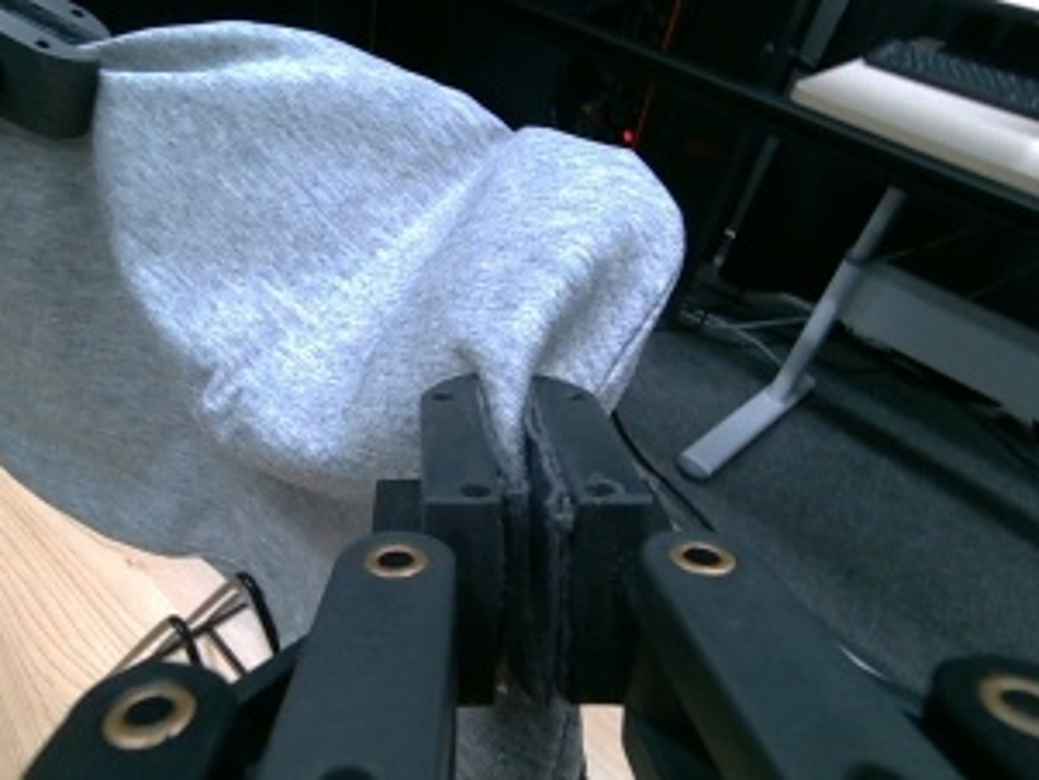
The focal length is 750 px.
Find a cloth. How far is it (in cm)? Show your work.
Pixel: (298, 246)
Opposite edges: (186, 550), (371, 59)
Apparent span = √((371 - 186)² + (550 - 59)²) = 525 px
Physical span ≈ 13.5 cm
Depth = focal length · physical span / apparent span = 750 · 13.5 / 525 = 19.3 cm
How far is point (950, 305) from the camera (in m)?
1.395
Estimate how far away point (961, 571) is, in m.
1.404
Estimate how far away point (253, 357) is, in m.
0.161
